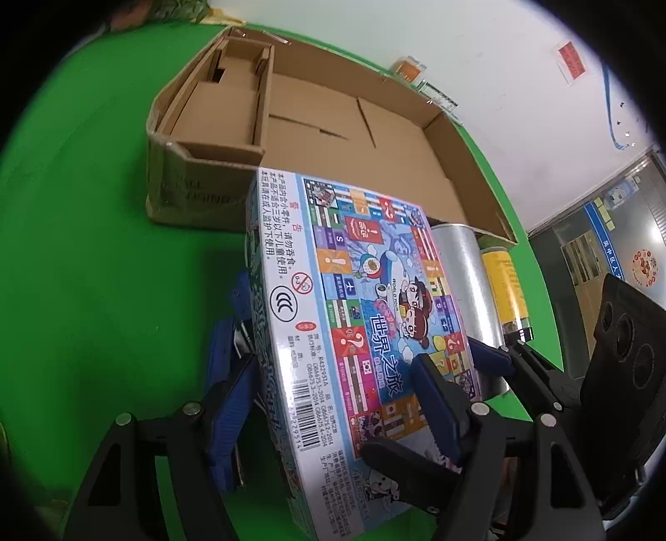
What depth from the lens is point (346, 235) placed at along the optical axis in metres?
0.13

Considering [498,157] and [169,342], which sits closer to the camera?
[169,342]

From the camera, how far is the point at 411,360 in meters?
0.12

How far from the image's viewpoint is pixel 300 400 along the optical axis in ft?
0.29

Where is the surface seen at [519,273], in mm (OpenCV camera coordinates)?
(418, -32, 471)

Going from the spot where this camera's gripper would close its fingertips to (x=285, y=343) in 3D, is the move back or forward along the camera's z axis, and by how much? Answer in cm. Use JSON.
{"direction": "back", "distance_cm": 3.6}

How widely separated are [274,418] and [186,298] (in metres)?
0.12

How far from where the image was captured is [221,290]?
177 mm

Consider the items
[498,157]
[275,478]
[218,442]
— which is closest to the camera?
[218,442]

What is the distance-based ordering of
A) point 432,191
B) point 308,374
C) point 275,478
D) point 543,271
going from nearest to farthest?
point 308,374 < point 275,478 < point 432,191 < point 543,271

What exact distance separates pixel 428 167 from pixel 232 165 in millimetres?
381

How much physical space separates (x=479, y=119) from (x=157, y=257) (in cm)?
138.6

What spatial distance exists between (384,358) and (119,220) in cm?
22.3

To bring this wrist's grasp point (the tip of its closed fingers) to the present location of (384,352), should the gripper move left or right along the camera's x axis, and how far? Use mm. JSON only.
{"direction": "right", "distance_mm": 24}

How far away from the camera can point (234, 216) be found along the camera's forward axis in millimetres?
182

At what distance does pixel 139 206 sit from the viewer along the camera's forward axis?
16.3 cm

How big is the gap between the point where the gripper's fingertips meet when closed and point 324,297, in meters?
0.04

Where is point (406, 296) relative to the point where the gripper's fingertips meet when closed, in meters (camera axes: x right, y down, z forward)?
(0.040, -0.029, 0.008)

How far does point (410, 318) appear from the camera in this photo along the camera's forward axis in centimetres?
13.4

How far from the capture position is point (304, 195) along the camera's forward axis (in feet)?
0.42

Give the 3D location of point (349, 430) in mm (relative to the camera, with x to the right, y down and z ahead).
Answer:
(6, 59, 93)

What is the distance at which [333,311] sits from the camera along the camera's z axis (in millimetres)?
111

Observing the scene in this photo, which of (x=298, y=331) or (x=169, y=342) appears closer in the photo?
(x=298, y=331)

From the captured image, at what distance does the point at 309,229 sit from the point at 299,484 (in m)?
0.11

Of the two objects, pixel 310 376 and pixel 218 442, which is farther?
pixel 310 376

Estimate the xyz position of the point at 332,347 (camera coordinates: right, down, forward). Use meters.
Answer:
(-0.001, 0.025, 0.104)

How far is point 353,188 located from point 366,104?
0.38 meters
